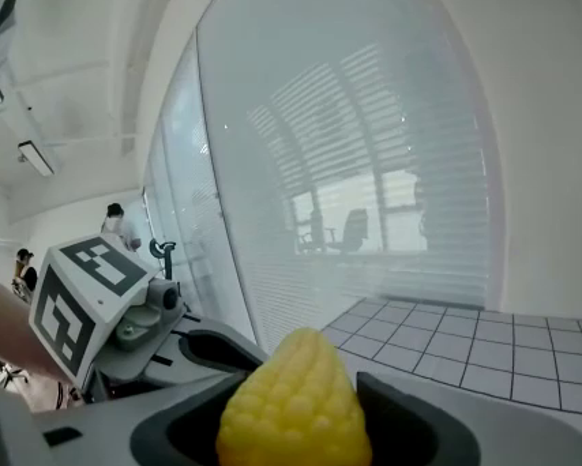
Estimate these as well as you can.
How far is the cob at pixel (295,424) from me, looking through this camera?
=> It's roughly 5.6 centimeters from the lens.
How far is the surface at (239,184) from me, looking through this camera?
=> It's roughly 90.5 centimeters from the lens.
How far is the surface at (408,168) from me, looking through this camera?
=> It's roughly 40.4 centimeters from the lens.
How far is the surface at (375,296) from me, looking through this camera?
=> It's roughly 51.0 centimeters from the lens.
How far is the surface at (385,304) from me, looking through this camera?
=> It's roughly 43.7 centimeters from the lens.
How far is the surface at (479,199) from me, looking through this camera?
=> It's roughly 30.6 centimeters from the lens.
